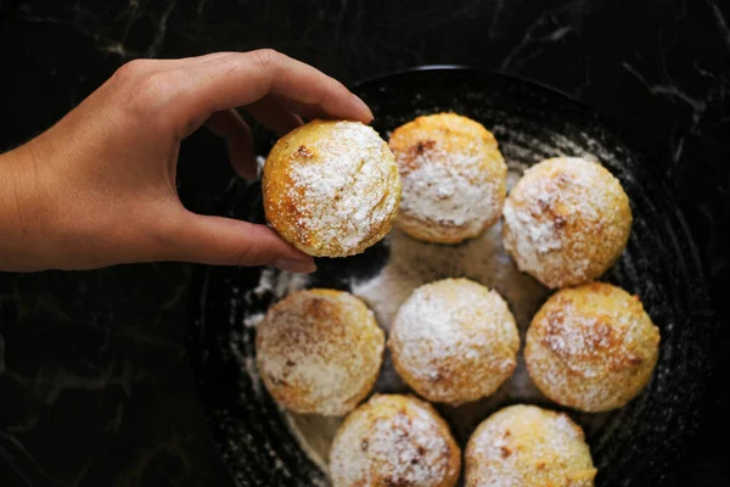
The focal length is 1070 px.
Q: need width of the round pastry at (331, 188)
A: 5.8cm
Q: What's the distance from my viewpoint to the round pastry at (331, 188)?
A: 43.9cm
